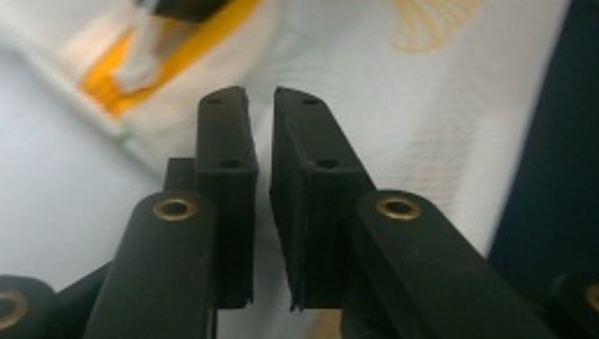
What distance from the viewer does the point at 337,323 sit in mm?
104

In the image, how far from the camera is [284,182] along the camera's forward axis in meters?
0.091

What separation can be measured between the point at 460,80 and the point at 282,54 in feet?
0.154

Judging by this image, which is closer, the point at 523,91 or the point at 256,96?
the point at 256,96

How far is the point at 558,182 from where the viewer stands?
0.180 m

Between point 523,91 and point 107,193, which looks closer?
point 107,193

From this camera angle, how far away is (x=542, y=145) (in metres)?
0.183

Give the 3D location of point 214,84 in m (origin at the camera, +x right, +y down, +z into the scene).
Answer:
(-0.020, -0.020, 0.117)

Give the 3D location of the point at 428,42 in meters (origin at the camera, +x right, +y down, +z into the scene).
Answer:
(0.034, -0.034, 0.141)

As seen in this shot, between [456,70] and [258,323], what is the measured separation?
8.3cm

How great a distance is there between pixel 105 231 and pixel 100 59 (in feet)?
0.148

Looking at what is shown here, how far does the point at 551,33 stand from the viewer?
15.0cm

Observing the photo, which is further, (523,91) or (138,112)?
(523,91)

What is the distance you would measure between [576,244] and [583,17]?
3.86 inches

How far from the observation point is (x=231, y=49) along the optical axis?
0.122m

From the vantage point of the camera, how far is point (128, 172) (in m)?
0.108

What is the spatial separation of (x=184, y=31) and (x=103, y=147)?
3.4cm

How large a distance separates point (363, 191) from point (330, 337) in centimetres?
3.7

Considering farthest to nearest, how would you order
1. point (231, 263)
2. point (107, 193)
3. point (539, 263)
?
point (539, 263), point (107, 193), point (231, 263)

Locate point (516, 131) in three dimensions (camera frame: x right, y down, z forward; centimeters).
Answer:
(5.3, -1.0, 13.3)

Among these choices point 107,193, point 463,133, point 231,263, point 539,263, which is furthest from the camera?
point 539,263

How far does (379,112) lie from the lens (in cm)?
12.9

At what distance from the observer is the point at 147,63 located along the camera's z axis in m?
0.114
